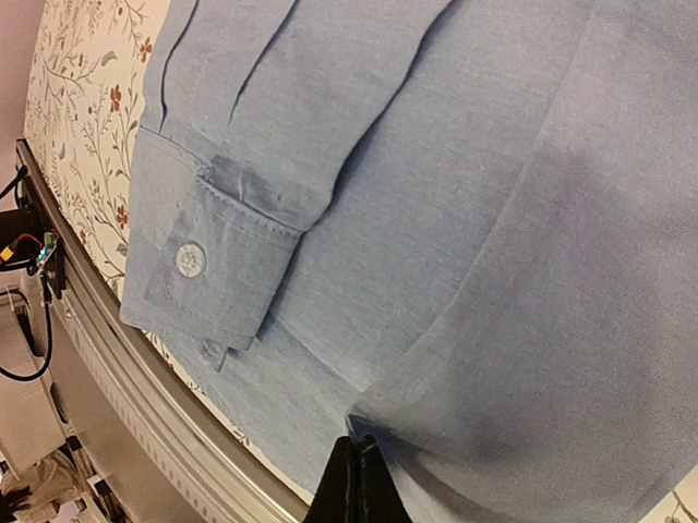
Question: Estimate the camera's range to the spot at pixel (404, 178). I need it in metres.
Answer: around 0.098 metres

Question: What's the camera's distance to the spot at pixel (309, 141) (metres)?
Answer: around 0.107 metres

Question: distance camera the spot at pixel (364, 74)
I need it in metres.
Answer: around 0.095 metres

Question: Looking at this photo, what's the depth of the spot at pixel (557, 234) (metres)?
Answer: around 0.077 metres

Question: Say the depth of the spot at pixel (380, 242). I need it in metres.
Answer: around 0.107 metres

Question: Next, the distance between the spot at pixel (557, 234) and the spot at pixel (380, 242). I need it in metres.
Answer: around 0.050 metres

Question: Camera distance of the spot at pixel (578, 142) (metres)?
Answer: around 0.070 metres

